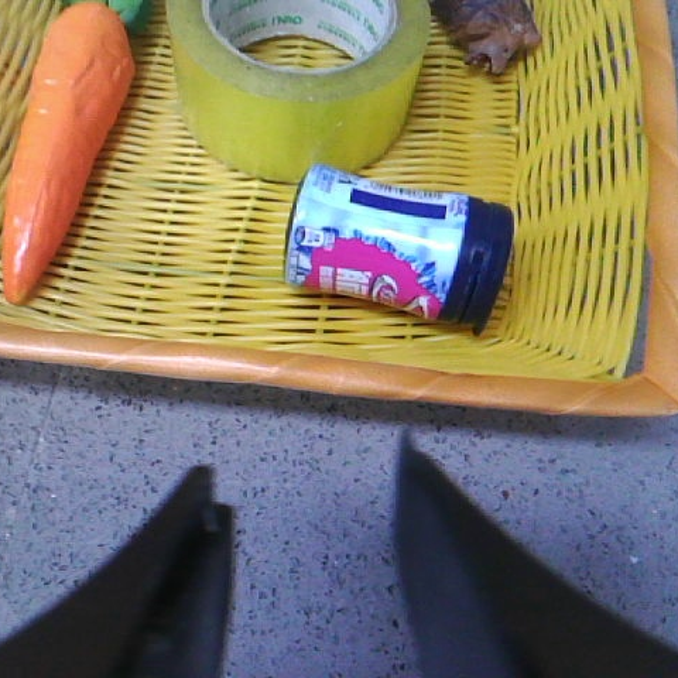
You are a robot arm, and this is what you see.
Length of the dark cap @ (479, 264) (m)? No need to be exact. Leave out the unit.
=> 0.04
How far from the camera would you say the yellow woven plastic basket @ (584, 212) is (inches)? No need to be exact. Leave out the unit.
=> 11
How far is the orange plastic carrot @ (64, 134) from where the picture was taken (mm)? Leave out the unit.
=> 287
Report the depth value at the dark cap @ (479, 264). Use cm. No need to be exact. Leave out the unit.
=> 24
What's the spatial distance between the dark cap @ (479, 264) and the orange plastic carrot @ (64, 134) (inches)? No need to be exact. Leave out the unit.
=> 7
